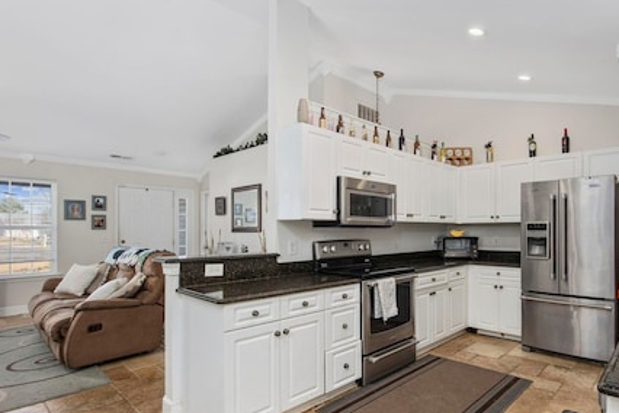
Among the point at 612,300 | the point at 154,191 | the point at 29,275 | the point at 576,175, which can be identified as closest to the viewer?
the point at 612,300

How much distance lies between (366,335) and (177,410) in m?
1.46

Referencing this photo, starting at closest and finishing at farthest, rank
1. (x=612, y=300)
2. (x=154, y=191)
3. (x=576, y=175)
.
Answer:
(x=612, y=300), (x=576, y=175), (x=154, y=191)

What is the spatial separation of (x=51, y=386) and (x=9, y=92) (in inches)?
131

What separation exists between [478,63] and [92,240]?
22.0ft

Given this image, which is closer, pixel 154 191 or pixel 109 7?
pixel 109 7

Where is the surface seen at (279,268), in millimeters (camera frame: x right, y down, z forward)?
(-223, 538, 3244)

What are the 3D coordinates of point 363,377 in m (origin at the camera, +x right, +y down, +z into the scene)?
(0.46, 1.40, 2.94)

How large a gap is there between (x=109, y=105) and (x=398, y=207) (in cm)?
397

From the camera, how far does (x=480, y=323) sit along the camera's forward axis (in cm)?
414

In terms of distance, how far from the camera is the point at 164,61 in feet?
15.3

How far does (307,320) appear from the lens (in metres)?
2.63

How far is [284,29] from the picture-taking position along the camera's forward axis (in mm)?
3358

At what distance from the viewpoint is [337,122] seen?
3704 mm

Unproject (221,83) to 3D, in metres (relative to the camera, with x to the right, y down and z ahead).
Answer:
(-1.09, -1.59, 5.30)

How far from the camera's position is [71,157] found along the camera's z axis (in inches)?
274

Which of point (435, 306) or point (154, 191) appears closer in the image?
point (435, 306)

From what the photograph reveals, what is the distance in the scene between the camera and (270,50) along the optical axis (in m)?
3.40

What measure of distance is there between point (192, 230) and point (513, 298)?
20.9 ft

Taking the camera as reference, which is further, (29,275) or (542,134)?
(29,275)

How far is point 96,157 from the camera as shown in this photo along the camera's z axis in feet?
23.2

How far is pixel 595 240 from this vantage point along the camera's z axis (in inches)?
125

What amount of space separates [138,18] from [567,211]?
450cm
